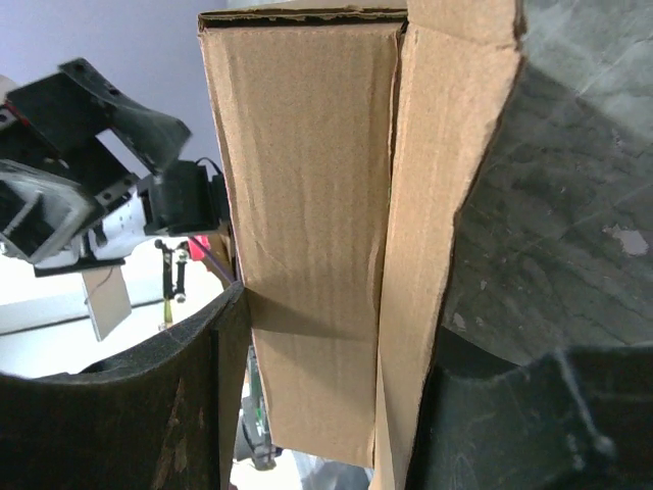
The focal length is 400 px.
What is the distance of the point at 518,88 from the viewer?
142mm

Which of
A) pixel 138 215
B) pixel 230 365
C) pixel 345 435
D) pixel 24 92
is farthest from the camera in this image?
pixel 138 215

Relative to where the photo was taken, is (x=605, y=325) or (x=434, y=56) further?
(x=605, y=325)

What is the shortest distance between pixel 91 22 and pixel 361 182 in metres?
0.664

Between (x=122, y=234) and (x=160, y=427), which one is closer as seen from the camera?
(x=160, y=427)

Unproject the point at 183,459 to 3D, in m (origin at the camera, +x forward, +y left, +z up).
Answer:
(0.082, 0.031, -0.045)

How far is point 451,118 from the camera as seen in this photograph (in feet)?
0.204

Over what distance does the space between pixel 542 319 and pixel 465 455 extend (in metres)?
0.105

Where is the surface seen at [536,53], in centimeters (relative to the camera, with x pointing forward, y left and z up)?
(13.3, -6.8, 6.3)

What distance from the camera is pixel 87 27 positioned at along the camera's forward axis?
57.6cm

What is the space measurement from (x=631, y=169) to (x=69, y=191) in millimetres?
246

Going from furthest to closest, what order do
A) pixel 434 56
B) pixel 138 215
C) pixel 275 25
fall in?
pixel 138 215 → pixel 275 25 → pixel 434 56

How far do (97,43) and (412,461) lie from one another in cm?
71.8

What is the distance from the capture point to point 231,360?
0.116 meters

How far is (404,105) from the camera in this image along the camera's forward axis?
3.51 inches

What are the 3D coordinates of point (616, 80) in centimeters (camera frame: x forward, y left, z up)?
(11.1, -7.9, 4.5)

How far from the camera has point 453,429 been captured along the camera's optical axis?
67mm

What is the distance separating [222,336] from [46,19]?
2.206 ft

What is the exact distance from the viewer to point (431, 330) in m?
0.075

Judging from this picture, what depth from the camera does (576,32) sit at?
0.119 metres

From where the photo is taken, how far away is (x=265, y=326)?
0.142 m

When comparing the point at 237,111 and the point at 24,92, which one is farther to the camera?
the point at 24,92

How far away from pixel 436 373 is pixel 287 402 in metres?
0.102
